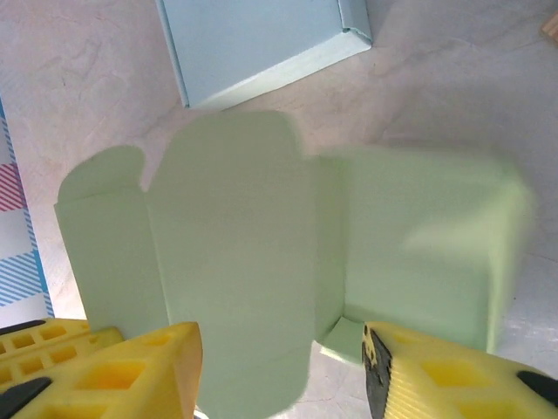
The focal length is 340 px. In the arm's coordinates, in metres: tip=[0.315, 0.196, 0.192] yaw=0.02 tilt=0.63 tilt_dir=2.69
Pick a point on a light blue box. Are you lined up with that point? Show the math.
Light blue box: pixel (262, 44)
Where the gripper would land if it went straight down: (418, 218)
Error right in the picture ≈ -0.099 m
Error up in the picture ≈ 0.120 m
Picture right, in the arm's axes = (cos(yaw), sin(yaw)) = (cos(0.02), sin(0.02)) = (1.000, 0.020)
Picture up, in the arm's axes = (-sin(yaw), cos(yaw)) = (-0.020, 1.000)
Move = error right · picture right + error up · picture up = -0.099 · (1.000, 0.020) + 0.120 · (-0.020, 1.000) = (-0.101, 0.118) m
Target = tip + move = (0.315, 0.196) + (-0.101, 0.118) = (0.214, 0.314) m
Length of the move = √((-0.101)² + 0.118²) = 0.155 m
Lined up (within 0.02 m)? 0.155 ≥ 0.02, so no
